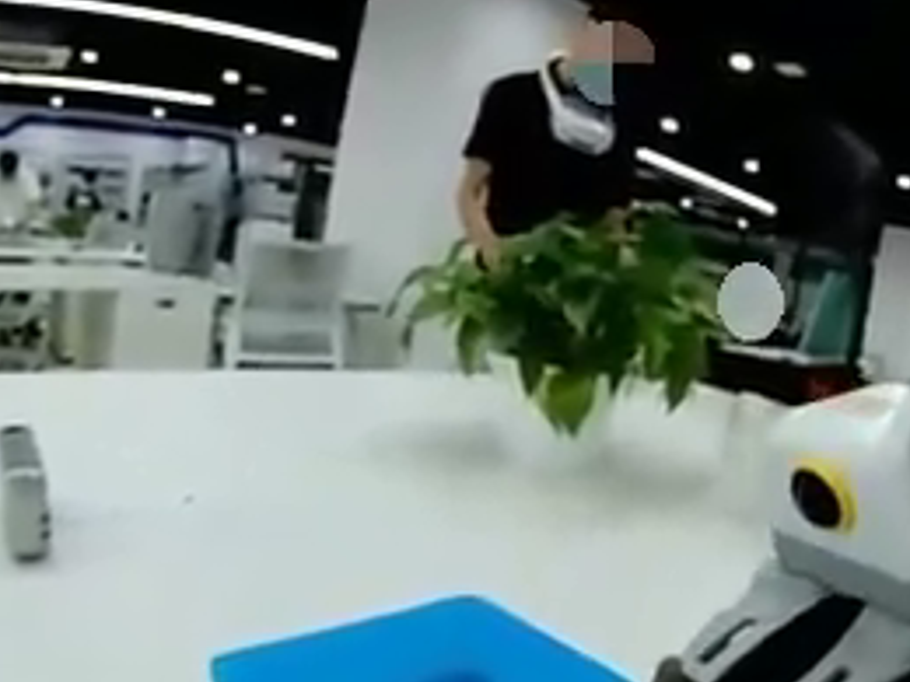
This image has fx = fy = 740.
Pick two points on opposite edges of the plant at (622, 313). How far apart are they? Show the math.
True span ≈ 31.9 cm
Edges: (456, 351), (716, 293)
Span in pixels = √((716 - 456)² + (351 - 293)²) = 266 px
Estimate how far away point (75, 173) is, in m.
4.645
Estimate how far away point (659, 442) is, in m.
1.164
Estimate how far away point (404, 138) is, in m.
3.230
